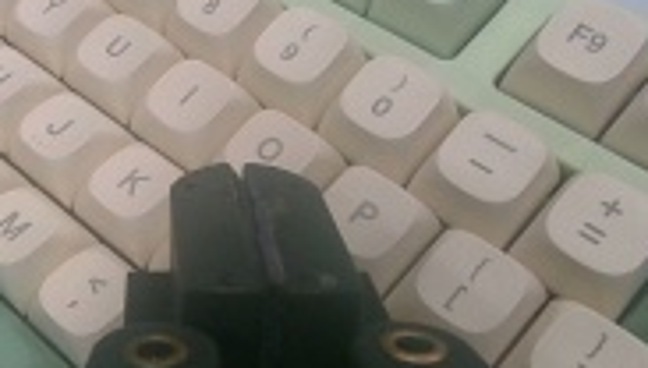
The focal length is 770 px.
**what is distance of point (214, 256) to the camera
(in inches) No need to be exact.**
3 in

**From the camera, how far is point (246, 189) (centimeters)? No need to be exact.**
10 cm

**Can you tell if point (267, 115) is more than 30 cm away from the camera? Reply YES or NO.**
NO

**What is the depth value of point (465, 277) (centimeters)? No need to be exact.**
12 cm

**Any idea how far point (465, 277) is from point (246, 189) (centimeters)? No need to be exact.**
4 cm

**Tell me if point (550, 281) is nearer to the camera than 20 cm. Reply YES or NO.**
YES

